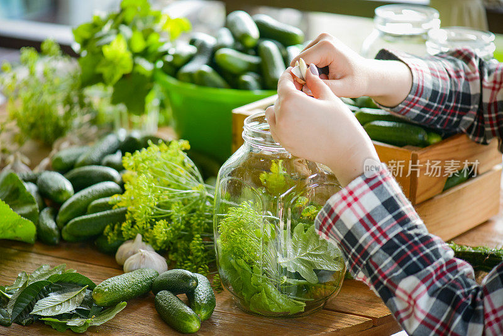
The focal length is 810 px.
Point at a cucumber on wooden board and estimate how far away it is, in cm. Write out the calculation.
Location: (85, 201)
Edge pixels: (56, 219), (116, 183)
Apparent span = sqrt((116 - 56)**2 + (219 - 183)**2) = 70 px
Physical span ~ 9.8 cm
Depth = focal length * physical span / apparent span = 810 * 9.8 / 70 = 113.4 cm
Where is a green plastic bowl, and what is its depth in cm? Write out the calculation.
Location: (205, 114)
Edge pixels: (156, 80), (231, 124)
Apparent span = sqrt((231 - 156)**2 + (124 - 80)**2) = 87 px
Physical span ~ 14.0 cm
Depth = focal length * physical span / apparent span = 810 * 14.0 / 87 = 130.3 cm
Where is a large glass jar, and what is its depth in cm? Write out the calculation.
Location: (274, 228)
Edge pixels: (255, 114), (289, 314)
Apparent span = sqrt((289 - 255)**2 + (314 - 114)**2) = 203 px
Physical span ~ 24.0 cm
Depth = focal length * physical span / apparent span = 810 * 24.0 / 203 = 95.8 cm
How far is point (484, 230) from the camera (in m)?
1.178
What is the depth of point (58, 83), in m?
1.498
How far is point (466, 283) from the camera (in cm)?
87.0
